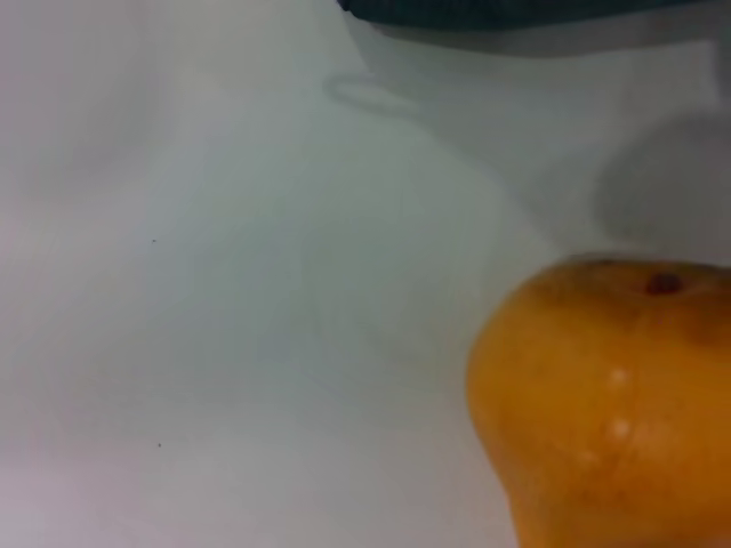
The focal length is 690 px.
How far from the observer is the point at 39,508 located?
0.675ft

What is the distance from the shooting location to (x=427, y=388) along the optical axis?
7.87 inches

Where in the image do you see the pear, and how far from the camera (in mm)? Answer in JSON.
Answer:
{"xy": [611, 400], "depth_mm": 133}

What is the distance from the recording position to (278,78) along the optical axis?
8.17 inches

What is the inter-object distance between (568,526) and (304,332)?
9.2 centimetres

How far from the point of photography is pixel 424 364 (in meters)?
0.200

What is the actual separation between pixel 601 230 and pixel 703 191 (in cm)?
2.9

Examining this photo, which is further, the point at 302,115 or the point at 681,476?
the point at 302,115

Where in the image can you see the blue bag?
[514,13]

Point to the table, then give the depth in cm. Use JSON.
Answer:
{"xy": [230, 287], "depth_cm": 20.6}

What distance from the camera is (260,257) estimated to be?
0.206m

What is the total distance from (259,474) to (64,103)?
0.126 meters

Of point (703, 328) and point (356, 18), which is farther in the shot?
point (356, 18)

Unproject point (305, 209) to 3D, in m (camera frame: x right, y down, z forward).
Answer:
(-0.020, -0.020, 0.205)

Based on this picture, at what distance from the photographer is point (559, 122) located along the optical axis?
20.0 centimetres

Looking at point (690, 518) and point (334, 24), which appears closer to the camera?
point (690, 518)

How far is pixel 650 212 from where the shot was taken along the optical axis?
7.71 inches

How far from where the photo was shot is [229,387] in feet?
0.670

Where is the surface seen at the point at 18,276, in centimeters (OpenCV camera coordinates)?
(-10.7, 0.0, 21.0)

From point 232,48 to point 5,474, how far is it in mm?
144
